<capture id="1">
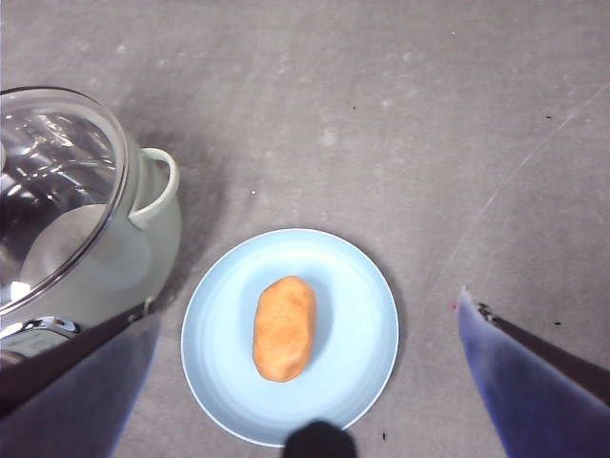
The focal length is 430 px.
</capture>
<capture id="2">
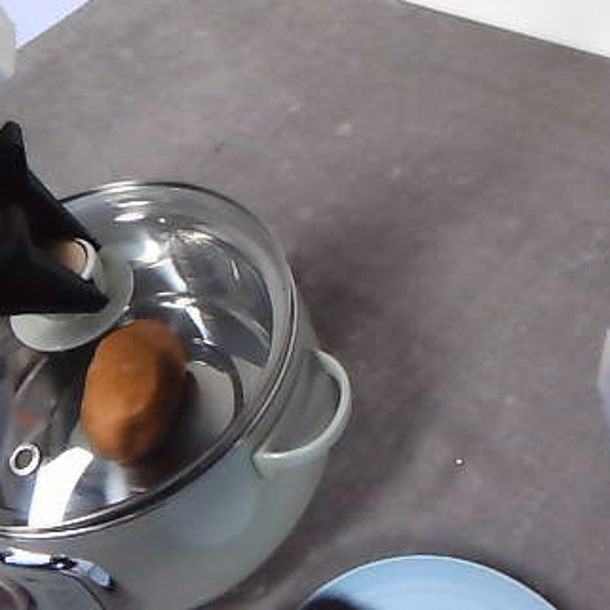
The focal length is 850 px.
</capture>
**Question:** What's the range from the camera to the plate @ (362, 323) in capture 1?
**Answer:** Around 40.8 cm.

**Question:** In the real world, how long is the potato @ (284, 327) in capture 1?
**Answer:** It measures roughly 8.9 cm.

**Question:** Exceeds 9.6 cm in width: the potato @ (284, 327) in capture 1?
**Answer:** nope

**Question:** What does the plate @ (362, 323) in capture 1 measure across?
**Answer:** That'd be about 20.0 cm.

